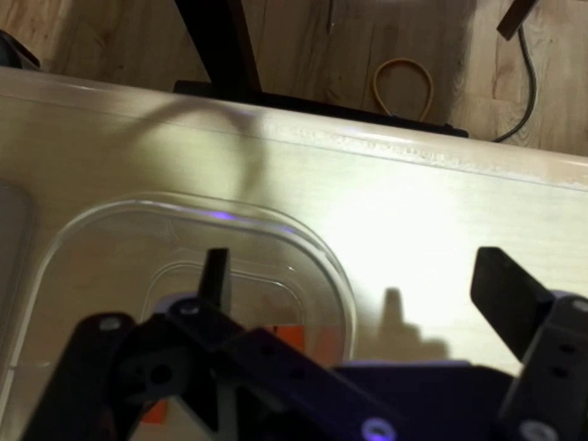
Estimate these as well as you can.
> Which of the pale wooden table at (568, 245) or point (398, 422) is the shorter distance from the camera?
point (398, 422)
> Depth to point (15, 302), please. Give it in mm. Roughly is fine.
262 mm
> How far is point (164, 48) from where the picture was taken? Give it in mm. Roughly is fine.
1130 mm
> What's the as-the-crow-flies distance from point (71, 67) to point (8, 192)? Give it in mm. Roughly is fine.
1021 mm
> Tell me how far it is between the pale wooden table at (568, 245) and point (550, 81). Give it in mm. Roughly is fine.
997 mm
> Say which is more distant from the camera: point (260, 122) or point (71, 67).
point (71, 67)
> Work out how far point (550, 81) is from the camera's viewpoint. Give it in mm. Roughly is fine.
1080 mm
